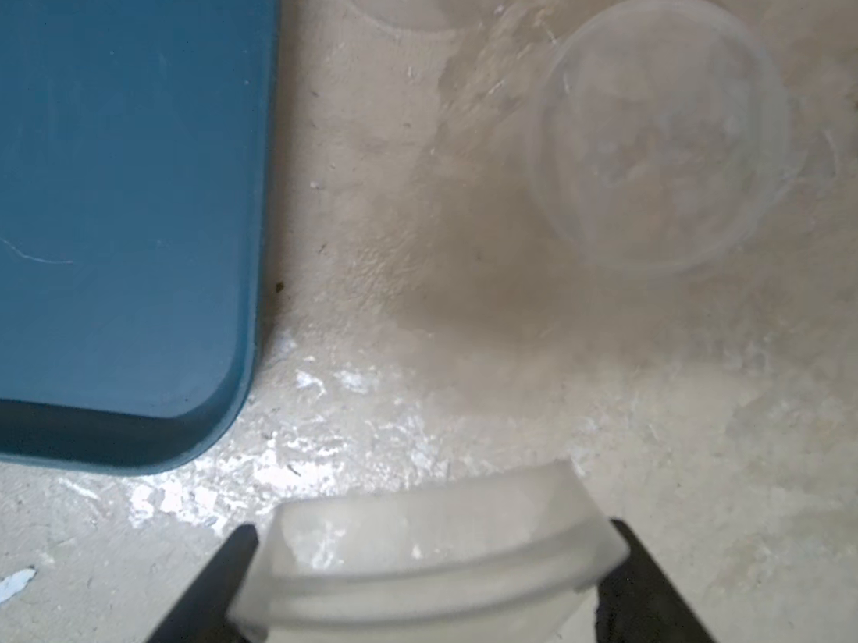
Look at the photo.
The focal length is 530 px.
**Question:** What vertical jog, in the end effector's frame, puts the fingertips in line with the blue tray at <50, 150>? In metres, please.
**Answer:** up: 0.048

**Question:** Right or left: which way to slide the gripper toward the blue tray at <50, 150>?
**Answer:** left

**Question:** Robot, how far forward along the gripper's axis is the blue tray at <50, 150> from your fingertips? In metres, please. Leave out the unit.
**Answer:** 0.076

